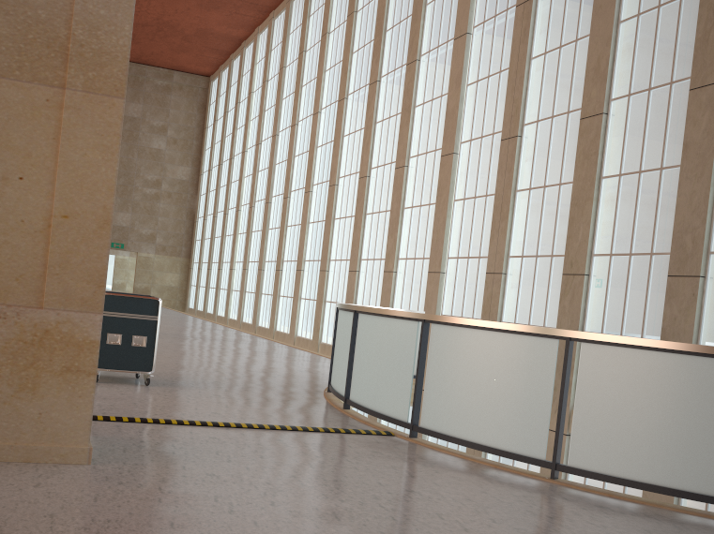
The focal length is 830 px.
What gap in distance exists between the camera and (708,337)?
15.0 m

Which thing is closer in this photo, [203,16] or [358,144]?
[358,144]

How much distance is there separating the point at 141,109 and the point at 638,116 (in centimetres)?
4887

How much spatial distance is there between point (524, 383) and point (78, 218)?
553 cm

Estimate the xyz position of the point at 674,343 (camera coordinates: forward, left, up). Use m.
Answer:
(9.02, -3.38, -0.82)

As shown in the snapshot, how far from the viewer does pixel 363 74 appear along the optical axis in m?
32.7

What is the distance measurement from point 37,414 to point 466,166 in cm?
1806

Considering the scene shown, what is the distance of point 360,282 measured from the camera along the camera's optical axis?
3043 centimetres

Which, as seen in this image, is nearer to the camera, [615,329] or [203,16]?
[615,329]

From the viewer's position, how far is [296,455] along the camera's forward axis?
9384 millimetres

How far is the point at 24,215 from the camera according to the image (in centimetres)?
760

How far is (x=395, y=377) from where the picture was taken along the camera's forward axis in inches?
476

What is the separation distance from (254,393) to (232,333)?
18.6m

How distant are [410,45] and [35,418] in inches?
910

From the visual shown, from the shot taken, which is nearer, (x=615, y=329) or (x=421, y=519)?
(x=421, y=519)

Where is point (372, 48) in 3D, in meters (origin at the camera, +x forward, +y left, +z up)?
(32.04, -0.58, 8.28)

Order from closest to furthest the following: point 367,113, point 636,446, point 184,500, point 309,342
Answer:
point 184,500 < point 636,446 < point 367,113 < point 309,342

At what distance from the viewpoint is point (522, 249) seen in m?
20.9

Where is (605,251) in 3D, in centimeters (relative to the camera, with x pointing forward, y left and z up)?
(1792, -525, 32)

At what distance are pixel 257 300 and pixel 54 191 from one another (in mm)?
35336

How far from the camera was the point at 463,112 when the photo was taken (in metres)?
24.7

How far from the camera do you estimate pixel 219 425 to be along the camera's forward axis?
1071 cm

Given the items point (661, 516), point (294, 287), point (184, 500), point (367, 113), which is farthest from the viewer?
point (294, 287)
